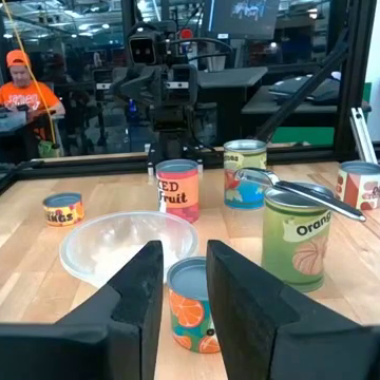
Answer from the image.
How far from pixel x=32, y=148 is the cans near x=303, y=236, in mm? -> 2144 millimetres.
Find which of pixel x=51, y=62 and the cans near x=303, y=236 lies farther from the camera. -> Pixel x=51, y=62.
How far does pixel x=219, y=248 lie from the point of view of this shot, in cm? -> 9.9 centimetres.
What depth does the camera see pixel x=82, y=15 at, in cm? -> 332.0 centimetres.
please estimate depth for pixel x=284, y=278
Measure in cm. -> 37.1 centimetres.
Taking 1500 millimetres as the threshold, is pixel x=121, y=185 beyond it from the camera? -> No.
